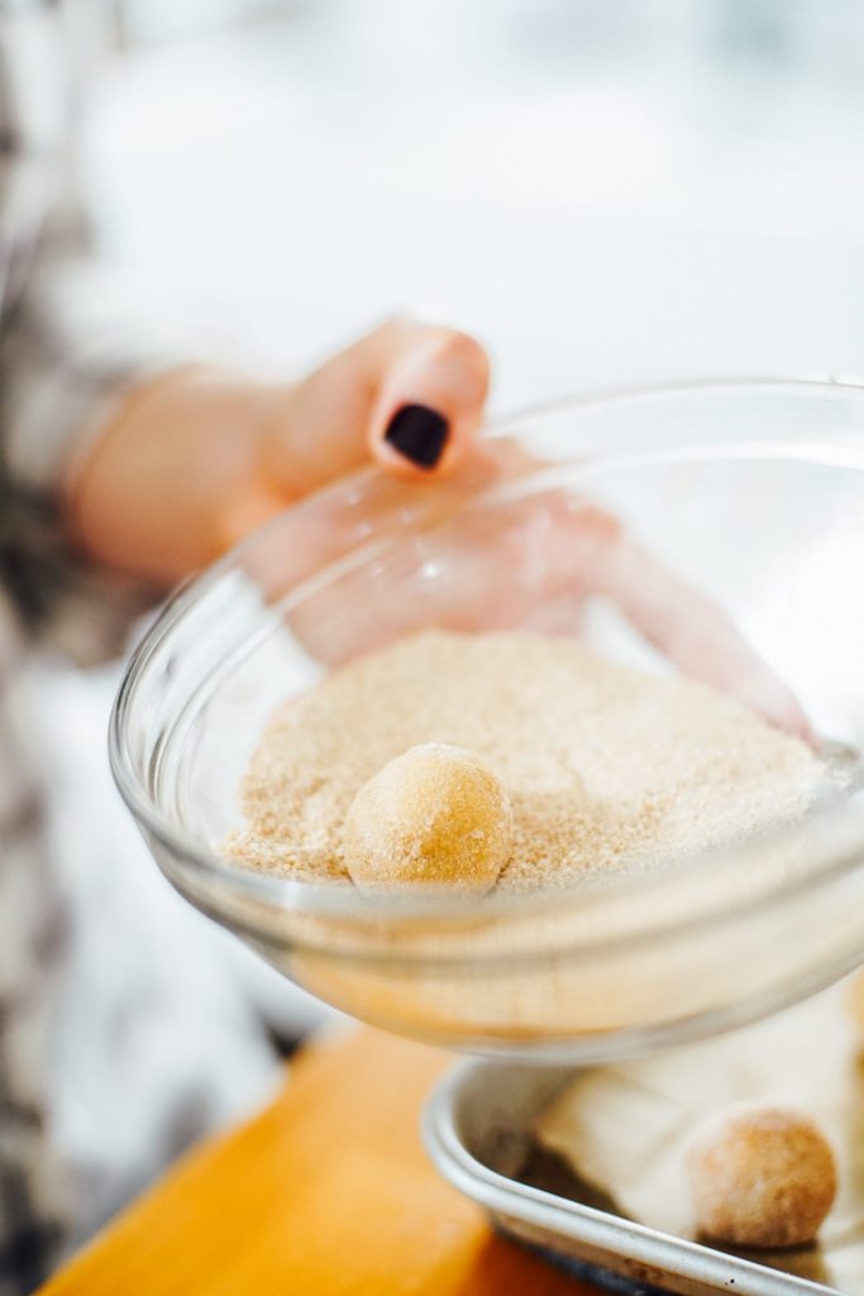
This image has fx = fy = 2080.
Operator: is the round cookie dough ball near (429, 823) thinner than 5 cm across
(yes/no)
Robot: yes
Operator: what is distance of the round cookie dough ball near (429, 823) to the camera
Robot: 18 in
